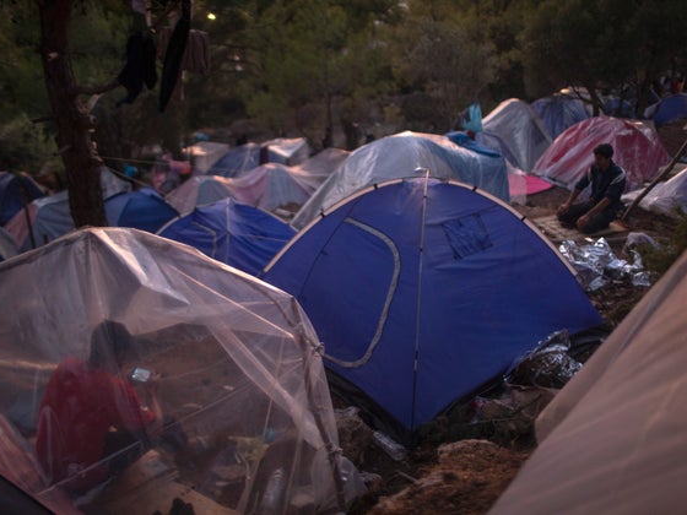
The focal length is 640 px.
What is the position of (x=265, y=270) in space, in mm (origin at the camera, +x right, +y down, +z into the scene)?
(-749, 124, 6141)

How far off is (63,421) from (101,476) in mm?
328

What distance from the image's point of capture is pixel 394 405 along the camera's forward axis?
16.3 ft

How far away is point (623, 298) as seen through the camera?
6686mm

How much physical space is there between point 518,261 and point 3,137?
10.5m

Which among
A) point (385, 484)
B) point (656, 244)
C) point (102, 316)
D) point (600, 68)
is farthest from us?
point (600, 68)

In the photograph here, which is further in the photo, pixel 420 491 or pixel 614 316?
pixel 614 316

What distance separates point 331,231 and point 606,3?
40.0ft

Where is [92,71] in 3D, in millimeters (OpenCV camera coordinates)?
(-5497, -4073, 14009)

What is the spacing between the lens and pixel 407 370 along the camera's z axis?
500 cm

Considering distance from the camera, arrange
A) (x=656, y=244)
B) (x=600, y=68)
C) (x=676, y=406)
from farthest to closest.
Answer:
(x=600, y=68) → (x=656, y=244) → (x=676, y=406)

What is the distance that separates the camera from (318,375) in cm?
379

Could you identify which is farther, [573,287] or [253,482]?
[573,287]

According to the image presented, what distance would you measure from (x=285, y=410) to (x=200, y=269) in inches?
37.5

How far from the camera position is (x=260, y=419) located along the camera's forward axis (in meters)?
3.61

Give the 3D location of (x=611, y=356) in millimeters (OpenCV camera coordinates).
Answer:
(944, 348, 2241)

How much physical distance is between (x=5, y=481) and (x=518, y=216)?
446cm

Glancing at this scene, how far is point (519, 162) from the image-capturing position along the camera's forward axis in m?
15.7

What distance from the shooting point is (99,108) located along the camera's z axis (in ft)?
53.1

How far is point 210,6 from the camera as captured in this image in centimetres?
1488

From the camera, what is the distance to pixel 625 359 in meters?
1.95

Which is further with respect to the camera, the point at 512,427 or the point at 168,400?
the point at 512,427

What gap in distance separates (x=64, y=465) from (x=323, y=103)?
1963 centimetres
